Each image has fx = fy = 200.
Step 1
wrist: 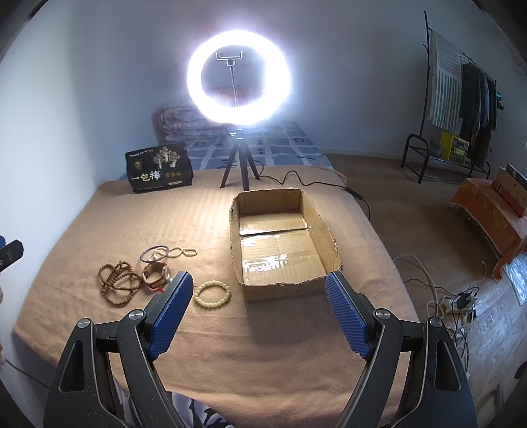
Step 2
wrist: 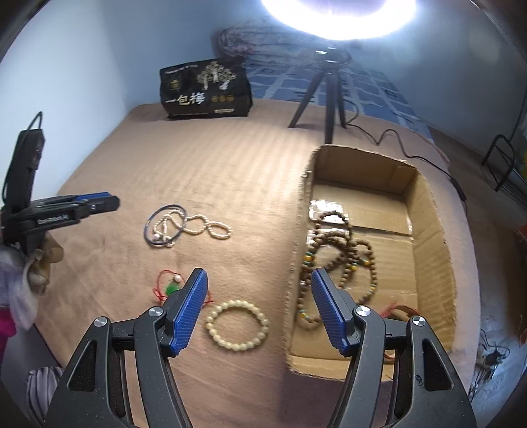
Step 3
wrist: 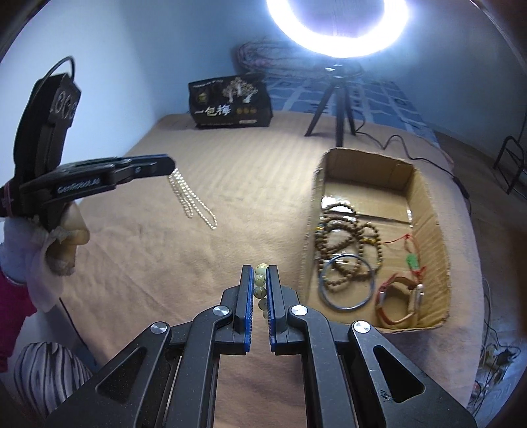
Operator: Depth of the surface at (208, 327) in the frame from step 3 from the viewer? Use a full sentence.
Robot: Relative to the camera, the surface at (208, 327) in the frame from step 3 sits at a depth of 68 millimeters.
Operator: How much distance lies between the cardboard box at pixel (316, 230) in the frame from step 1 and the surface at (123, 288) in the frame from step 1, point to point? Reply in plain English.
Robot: Straight-line distance, the cardboard box at pixel (316, 230) in the frame from step 1 to the surface at (123, 288) in the frame from step 1: 411 millimeters.
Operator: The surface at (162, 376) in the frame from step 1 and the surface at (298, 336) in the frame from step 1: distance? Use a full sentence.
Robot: The real-world distance between the surface at (162, 376) in the frame from step 1 and the surface at (298, 336) in the frame from step 1 is approximately 219 millimeters.
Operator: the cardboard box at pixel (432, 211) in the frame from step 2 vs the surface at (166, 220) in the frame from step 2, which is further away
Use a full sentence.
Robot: Between the surface at (166, 220) in the frame from step 2 and the cardboard box at pixel (432, 211) in the frame from step 2, the one that lies farther from the camera is the surface at (166, 220) in the frame from step 2.
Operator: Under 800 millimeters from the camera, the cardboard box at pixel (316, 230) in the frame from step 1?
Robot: Yep.
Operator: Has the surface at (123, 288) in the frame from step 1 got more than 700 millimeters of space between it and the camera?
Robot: Nope.
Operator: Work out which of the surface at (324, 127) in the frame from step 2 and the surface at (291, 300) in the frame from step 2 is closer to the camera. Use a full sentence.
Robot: Weighing the surface at (324, 127) in the frame from step 2 against the surface at (291, 300) in the frame from step 2 for camera distance, the nearer is the surface at (291, 300) in the frame from step 2.
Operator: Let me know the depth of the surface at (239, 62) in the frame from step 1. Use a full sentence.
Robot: The depth of the surface at (239, 62) in the frame from step 1 is 389 millimeters.
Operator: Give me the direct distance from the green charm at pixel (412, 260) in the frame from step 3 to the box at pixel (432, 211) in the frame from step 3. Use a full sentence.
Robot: The direct distance between the green charm at pixel (412, 260) in the frame from step 3 and the box at pixel (432, 211) in the frame from step 3 works out to 74 millimeters.
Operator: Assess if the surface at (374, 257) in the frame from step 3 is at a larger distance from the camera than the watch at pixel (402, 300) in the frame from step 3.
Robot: Yep.
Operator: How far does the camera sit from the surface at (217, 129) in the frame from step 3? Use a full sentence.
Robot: Seen from the camera, the surface at (217, 129) in the frame from step 3 lies at a depth of 542 millimeters.
